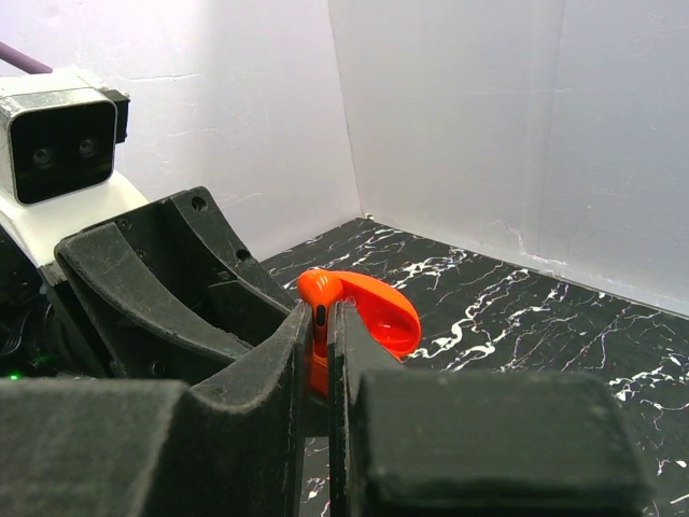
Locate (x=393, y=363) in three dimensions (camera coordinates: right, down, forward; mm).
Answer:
(10, 21, 89)

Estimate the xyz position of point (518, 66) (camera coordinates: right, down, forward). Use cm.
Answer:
(22.3, -25.3, 54.1)

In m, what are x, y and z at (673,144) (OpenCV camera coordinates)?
(0.348, -0.125, 0.445)

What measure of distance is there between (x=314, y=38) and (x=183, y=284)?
2.258 feet

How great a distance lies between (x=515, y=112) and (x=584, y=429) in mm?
615

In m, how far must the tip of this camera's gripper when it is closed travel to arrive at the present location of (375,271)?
0.520

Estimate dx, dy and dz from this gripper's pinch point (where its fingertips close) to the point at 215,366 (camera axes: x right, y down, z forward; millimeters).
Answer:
(-41, 23, 10)

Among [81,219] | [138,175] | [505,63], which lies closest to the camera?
[81,219]

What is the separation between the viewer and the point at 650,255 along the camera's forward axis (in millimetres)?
500

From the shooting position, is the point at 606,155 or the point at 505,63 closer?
the point at 606,155

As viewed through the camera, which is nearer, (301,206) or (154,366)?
(154,366)

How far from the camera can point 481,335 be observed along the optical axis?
1.612 ft

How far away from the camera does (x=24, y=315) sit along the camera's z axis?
0.229 meters

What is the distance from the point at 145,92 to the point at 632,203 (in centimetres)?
66.5

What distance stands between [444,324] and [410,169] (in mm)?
339

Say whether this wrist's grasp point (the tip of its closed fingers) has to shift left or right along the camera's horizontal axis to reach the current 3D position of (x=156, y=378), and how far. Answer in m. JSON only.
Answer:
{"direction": "left", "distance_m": 0.069}

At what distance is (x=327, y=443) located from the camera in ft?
1.284

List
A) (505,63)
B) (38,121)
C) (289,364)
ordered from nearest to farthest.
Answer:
(289,364)
(38,121)
(505,63)

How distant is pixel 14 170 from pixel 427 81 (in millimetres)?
615

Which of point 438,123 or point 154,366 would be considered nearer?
point 154,366

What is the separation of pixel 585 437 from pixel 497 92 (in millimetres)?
628

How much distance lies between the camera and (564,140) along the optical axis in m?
0.532

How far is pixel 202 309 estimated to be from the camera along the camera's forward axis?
0.656ft

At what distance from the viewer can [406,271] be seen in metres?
0.651

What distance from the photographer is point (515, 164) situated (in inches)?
23.55

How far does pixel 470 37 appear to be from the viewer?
575mm

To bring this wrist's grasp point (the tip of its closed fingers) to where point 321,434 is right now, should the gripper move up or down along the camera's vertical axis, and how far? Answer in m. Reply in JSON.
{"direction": "down", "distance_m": 0.047}
